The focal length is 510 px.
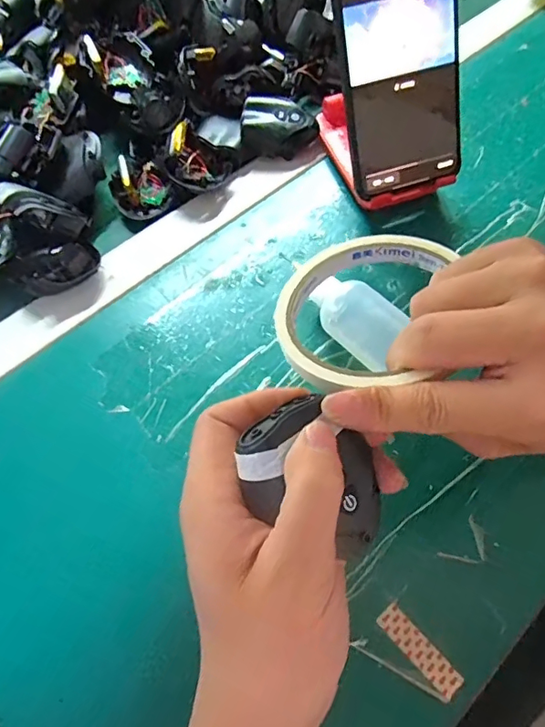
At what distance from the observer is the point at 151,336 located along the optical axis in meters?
0.333

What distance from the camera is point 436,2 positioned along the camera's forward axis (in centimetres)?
30.1

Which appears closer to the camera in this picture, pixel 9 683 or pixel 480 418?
pixel 480 418

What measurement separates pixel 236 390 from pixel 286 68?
0.959 feet

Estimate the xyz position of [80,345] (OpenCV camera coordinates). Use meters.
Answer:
(-0.120, -0.012, 0.333)

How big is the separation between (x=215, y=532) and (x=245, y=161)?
1.018ft

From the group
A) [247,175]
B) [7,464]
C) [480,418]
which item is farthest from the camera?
[247,175]

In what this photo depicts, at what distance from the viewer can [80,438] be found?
30.2 centimetres

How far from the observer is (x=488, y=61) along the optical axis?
17.94 inches

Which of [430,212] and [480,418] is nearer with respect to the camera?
[480,418]

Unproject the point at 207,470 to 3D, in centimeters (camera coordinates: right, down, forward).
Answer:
(-2.3, 4.0, 19.6)

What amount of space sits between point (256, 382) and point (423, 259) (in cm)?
12.3

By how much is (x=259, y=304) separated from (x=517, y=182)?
222 mm

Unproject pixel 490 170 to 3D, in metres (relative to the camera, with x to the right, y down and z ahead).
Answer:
(0.171, -0.151, 0.389)

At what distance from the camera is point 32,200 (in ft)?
1.093

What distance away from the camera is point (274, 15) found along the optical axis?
1.508 ft

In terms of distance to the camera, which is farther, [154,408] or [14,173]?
[14,173]

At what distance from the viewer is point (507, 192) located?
1.240 feet

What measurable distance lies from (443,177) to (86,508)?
30.9 cm

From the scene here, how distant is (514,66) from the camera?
44.7 cm

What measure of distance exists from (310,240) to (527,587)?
0.251 metres

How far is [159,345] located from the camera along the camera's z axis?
32.9cm

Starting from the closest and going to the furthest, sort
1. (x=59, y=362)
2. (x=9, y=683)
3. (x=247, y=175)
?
1. (x=9, y=683)
2. (x=59, y=362)
3. (x=247, y=175)
